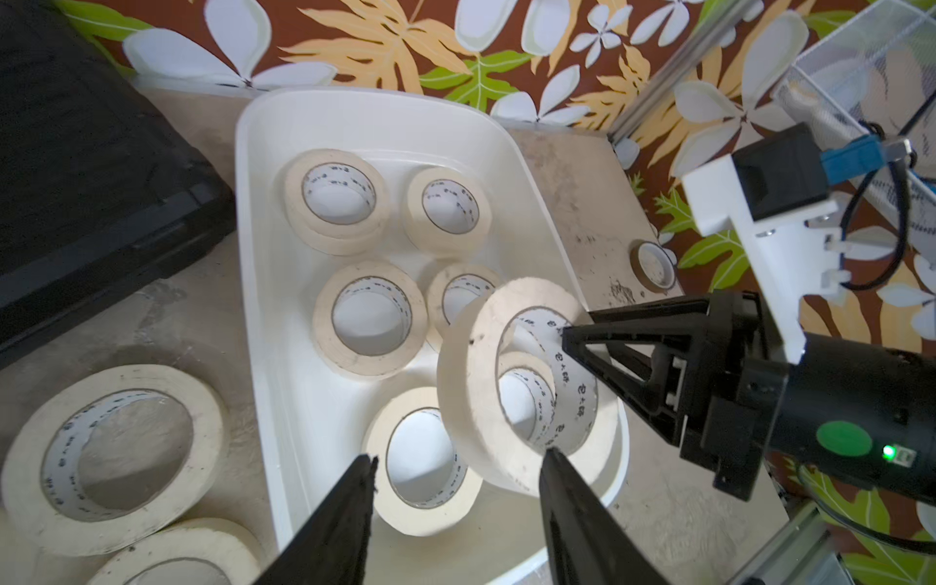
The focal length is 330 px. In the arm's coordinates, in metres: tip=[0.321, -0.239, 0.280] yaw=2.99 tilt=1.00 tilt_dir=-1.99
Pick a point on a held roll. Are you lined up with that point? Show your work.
Held roll: at (477, 384)
Where the gripper would land if it went straight down: (359, 470)
Offset right in the image ~ 0.029 m
Offset up in the image ~ 0.037 m
Image right, in the arm's axes = (cos(yaw), sin(yaw)) = (cos(2.99), sin(2.99)) = (-0.989, 0.151)
Image up, in the arm's axes = (-sin(yaw), cos(yaw)) = (-0.151, -0.989)
Move = offset right * image right + offset up * image up = 0.029 * (-0.989, 0.151) + 0.037 * (-0.151, -0.989) = (-0.034, -0.032) m
Target = tip + move = (0.321, -0.239) + (-0.034, -0.032) = (0.287, -0.271) m
Distance to move = sqrt((-0.034)**2 + (-0.032)**2) = 0.047 m
Lined up (within 0.02 m)? 0.047 >= 0.02, so no
